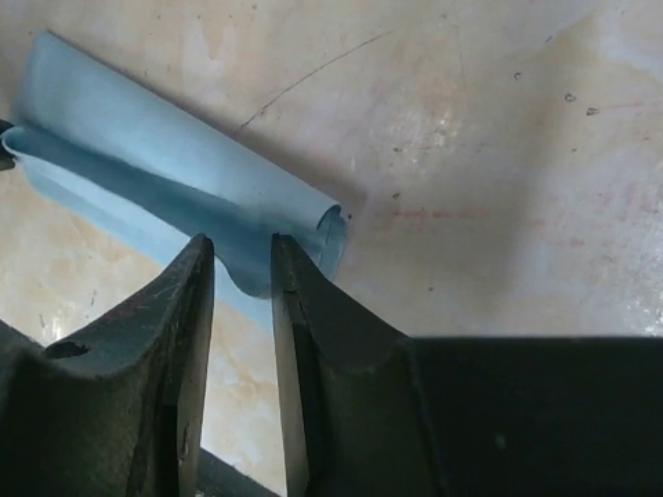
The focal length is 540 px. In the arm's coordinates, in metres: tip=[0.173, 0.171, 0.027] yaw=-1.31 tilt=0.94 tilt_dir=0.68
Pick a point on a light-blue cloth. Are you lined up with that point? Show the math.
Light-blue cloth: pixel (109, 151)
Spot straight below the gripper: (263, 237)
Error right in the picture ≈ -0.058 m
Error up in the picture ≈ 0.025 m
Picture right, in the arm's axes = (cos(yaw), sin(yaw)) = (cos(-1.31), sin(-1.31)) = (0.258, -0.966)
Picture up, in the arm's axes = (-sin(yaw), cos(yaw)) = (0.966, 0.258)
Move = error right * picture right + error up * picture up = -0.058 * (0.258, -0.966) + 0.025 * (0.966, 0.258) = (0.009, 0.062) m
New position = tip + move = (0.173, 0.171) + (0.009, 0.062) = (0.182, 0.233) m
Distance to move = sqrt(0.009^2 + 0.062^2) = 0.063 m
Lined up (within 0.02 m)? 0.063 >= 0.02, so no
